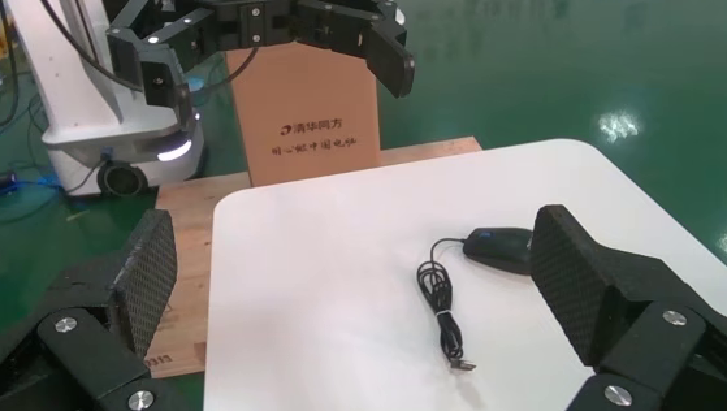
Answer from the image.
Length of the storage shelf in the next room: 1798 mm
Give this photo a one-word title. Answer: Workspace
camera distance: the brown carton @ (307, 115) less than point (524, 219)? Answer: no
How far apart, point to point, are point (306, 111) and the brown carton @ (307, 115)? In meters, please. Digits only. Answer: 0.01
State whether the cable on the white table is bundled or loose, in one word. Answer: Bundled
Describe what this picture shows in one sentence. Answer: Black gripper fingers frame a white tabletop holding a black computer mouse with a bundled cable, with a brown cardboard box, another robotic arm and a white machine behind it on a green floor.
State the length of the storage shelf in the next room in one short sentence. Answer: The storage shelf in the next room is 1798 mm long.
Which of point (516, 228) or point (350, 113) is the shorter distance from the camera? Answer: point (516, 228)
